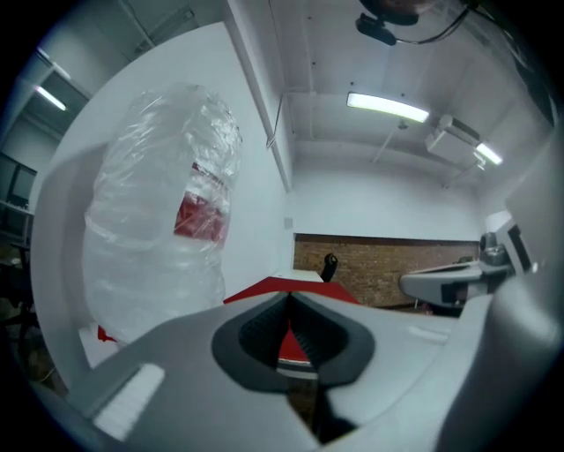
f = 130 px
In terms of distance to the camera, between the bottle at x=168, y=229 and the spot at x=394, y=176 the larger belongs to the spot at x=394, y=176.
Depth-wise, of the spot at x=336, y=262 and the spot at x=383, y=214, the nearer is the spot at x=336, y=262.
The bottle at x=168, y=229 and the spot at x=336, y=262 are 1.83 metres apart.
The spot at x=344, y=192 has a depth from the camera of 2.22 metres.
